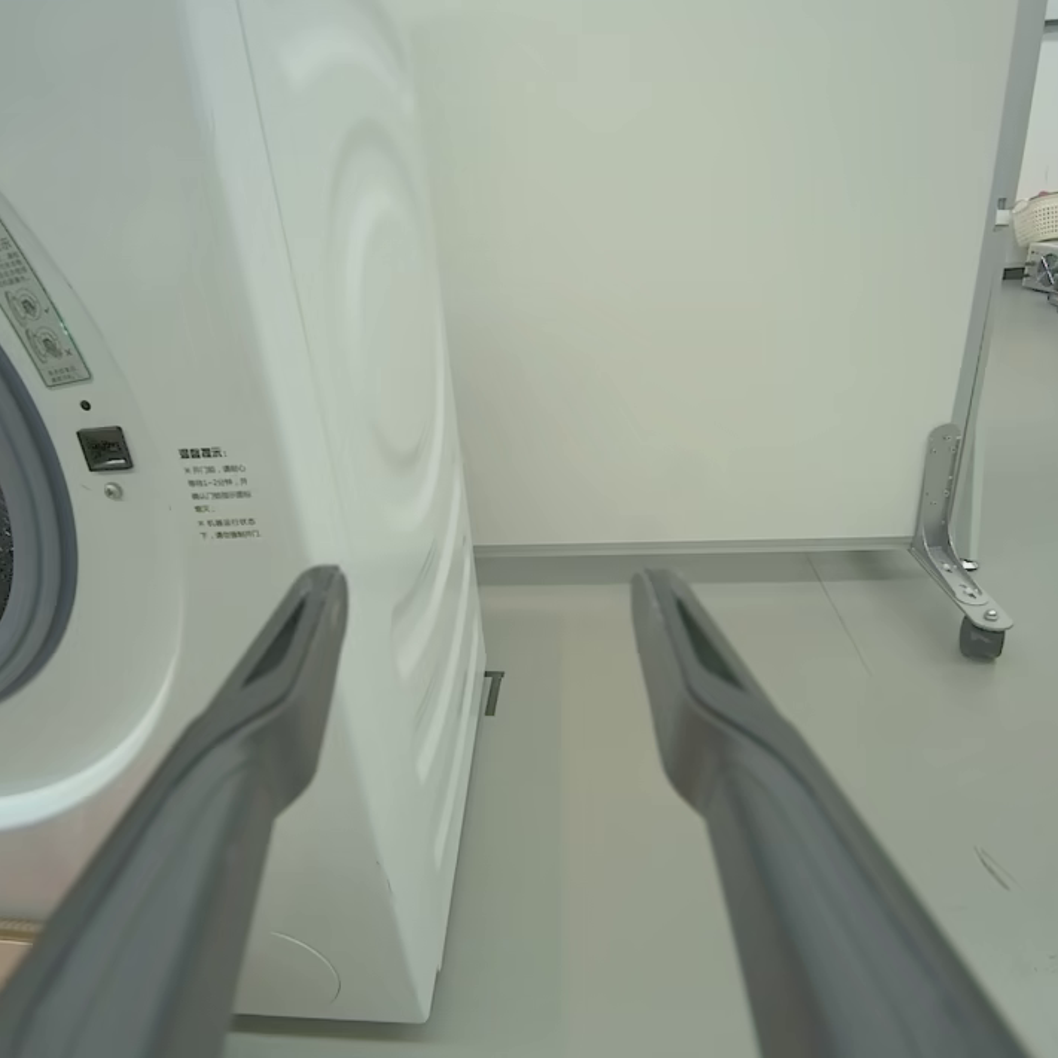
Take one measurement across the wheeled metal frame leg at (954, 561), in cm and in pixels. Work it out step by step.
Real size ≈ 27.4 cm
Edges: (927, 450), (979, 658)
Apparent size = sqrt((979 - 927)^2 + (658 - 450)^2) = 214 px
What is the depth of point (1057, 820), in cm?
65.4
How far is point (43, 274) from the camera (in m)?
0.318
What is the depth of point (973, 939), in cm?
57.0
